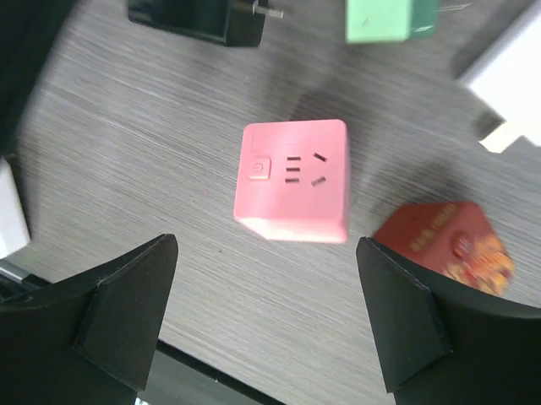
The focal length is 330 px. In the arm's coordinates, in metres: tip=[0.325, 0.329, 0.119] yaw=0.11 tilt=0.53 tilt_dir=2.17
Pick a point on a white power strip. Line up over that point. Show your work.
White power strip: pixel (13, 231)
Going straight down, the gripper lands at: (278, 219)
Error right in the image ≈ -0.290 m
Error up in the image ≈ -0.084 m
Image right, in the arm's axes = (cos(yaw), sin(yaw)) = (cos(0.11), sin(0.11)) = (0.994, 0.110)
Image up, in the arm's axes = (-sin(yaw), cos(yaw)) = (-0.110, 0.994)
Move = error right × image right + error up × image up = -0.290 × (0.994, 0.110) + (-0.084) × (-0.110, 0.994) = (-0.279, -0.115) m
New position = tip + move = (0.325, 0.329) + (-0.279, -0.115) = (0.046, 0.214) m
Length of the move = √((-0.279)² + (-0.115)²) = 0.302 m
Lined up already (within 0.02 m)? 0.302 ≥ 0.02, so no
